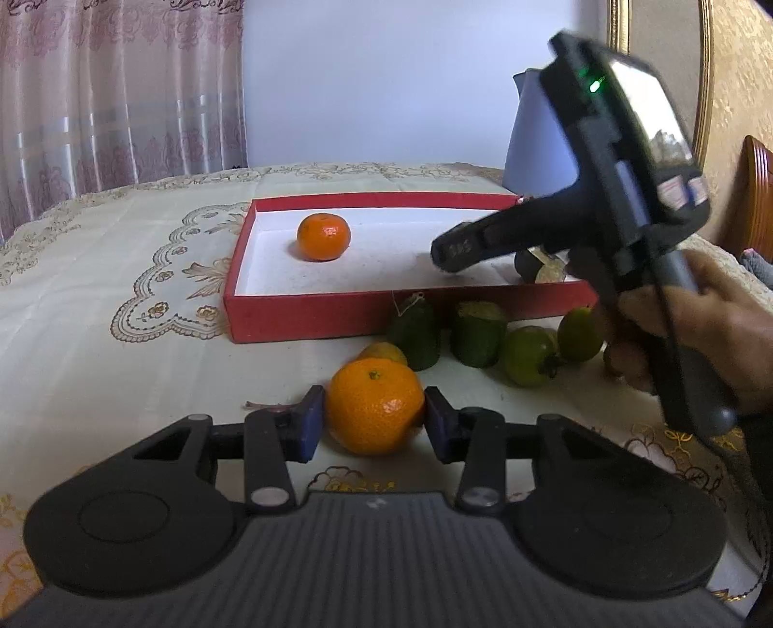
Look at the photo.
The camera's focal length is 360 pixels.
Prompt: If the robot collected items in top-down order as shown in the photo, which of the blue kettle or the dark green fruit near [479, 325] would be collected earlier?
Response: The blue kettle.

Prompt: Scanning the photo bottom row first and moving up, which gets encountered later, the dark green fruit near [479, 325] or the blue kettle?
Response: The blue kettle.

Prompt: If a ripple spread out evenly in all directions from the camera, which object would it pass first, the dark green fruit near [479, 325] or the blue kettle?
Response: The dark green fruit.

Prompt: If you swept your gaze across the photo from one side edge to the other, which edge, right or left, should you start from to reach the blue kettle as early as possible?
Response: Right.

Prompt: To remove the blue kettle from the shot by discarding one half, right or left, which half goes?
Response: Right.

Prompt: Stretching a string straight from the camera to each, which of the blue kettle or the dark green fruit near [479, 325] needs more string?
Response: The blue kettle.

